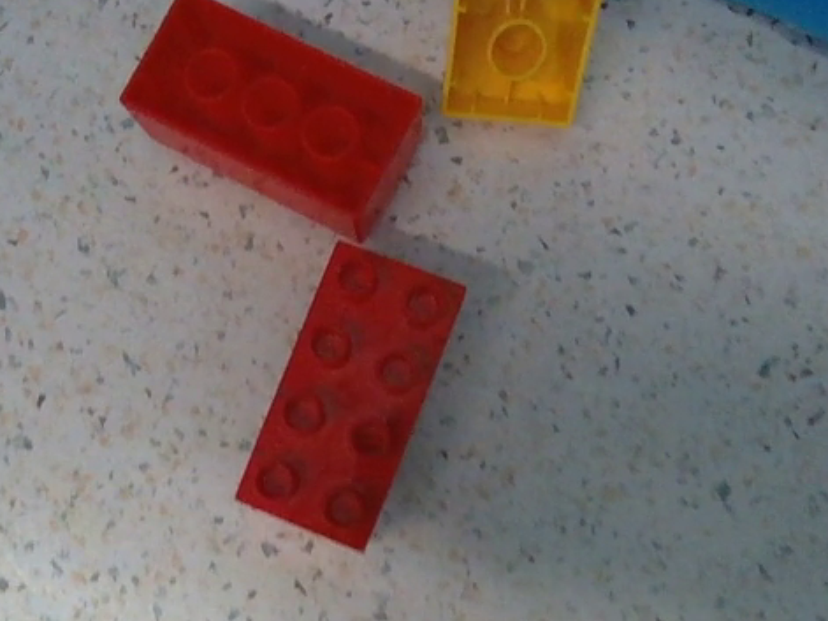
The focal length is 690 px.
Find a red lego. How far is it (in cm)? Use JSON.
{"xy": [275, 113], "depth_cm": 15.7}
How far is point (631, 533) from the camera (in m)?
0.16
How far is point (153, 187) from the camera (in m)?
0.18
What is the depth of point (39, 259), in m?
0.18
